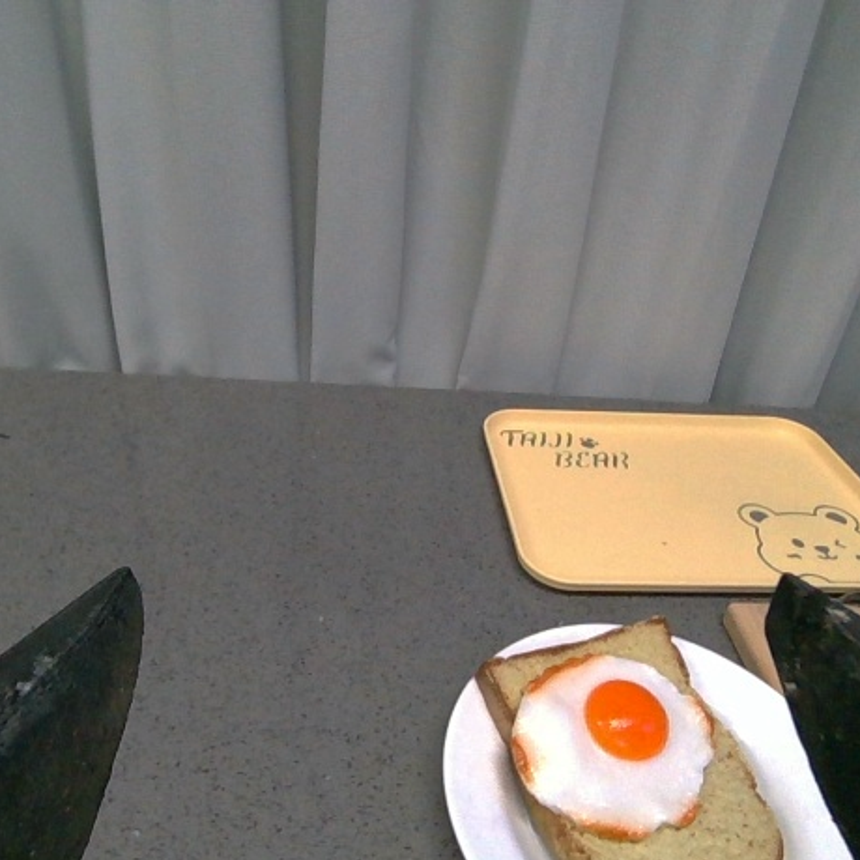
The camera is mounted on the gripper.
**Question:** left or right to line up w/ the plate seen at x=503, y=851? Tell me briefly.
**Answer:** Easy: right.

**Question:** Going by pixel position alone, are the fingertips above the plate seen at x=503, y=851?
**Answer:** Yes.

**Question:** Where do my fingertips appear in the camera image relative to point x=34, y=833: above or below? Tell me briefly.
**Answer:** The fingertips appear above point x=34, y=833 in the camera image.

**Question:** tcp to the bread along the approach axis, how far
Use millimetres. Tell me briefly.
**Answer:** 115 millimeters more.

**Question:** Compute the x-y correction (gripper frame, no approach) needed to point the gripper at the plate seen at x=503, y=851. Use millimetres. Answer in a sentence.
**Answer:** Move 46 millimeters to the right and 246 millimeters down.

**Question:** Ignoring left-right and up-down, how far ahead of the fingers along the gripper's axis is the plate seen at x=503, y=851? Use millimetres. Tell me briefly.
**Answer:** Close to 121 millimeters.

